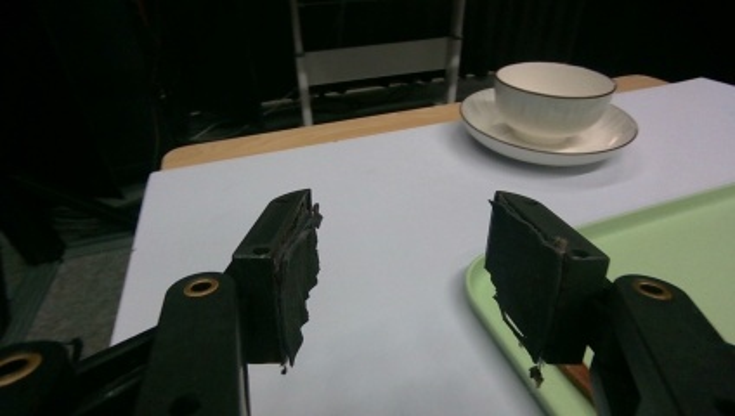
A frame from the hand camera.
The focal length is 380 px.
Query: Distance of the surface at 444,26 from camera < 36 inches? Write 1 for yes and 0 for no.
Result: 0
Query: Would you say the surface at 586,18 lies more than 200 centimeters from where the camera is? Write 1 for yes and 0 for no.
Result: 0
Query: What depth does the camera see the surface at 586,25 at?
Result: Approx. 148.9 centimeters
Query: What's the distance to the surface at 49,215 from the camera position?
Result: Approx. 126.2 centimeters
